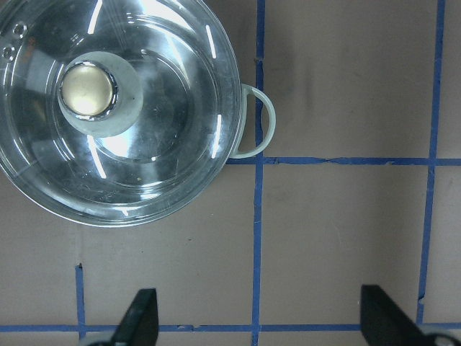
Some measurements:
Question: State the distance between the gripper fingertips and the lid seen at (120, 95).
A) 18 centimeters
B) 8 centimeters
C) 12 centimeters
Answer: A

